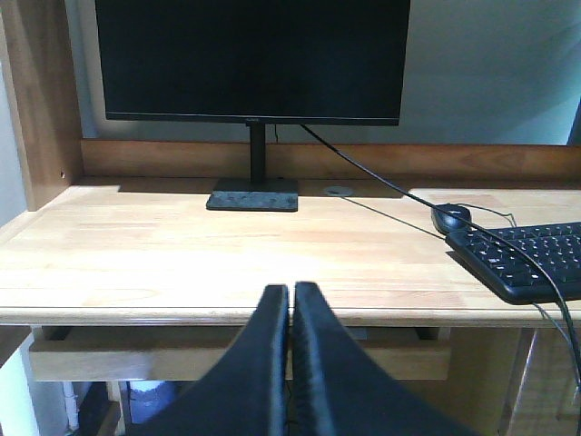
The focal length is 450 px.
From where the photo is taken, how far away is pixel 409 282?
0.610 meters

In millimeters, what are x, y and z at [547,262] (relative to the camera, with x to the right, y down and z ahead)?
(343, 77, 611)

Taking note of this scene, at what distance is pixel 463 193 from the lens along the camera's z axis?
0.954 metres

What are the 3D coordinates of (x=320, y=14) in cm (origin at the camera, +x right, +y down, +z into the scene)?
(4.9, -33.3, 78.9)

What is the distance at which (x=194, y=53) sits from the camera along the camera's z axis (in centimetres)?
80.0

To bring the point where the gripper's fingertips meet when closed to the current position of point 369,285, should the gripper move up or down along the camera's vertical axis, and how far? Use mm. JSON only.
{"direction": "down", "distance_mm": 77}

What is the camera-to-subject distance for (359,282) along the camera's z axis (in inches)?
23.77

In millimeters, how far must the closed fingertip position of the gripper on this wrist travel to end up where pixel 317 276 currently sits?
501

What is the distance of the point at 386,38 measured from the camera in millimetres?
804

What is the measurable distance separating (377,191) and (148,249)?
49.0 cm

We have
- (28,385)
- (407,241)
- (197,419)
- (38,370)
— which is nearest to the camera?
(197,419)

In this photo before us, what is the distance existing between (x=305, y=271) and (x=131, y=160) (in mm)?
551

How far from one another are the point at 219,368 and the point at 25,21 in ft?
2.799

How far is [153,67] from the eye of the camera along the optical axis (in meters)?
0.805

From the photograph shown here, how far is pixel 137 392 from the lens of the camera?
4.053ft

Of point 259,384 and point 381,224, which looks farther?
point 381,224

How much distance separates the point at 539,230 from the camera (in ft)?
2.283

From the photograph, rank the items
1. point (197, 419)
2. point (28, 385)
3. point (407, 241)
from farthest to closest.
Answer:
point (28, 385), point (407, 241), point (197, 419)

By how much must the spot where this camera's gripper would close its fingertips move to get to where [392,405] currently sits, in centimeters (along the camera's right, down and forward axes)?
(1.4, -0.1, -5.5)

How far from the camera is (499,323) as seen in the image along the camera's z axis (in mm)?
556

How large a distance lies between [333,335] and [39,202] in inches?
33.35

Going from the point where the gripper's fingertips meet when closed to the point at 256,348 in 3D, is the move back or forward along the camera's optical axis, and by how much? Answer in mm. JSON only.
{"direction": "back", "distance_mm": 36}

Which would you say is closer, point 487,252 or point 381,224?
point 487,252

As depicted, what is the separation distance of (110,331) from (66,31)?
63.8 centimetres

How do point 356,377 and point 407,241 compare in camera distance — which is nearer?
point 356,377

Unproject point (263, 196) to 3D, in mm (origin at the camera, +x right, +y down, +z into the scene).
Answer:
(-55, -17, 881)

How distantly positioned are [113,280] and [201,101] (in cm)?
38.3
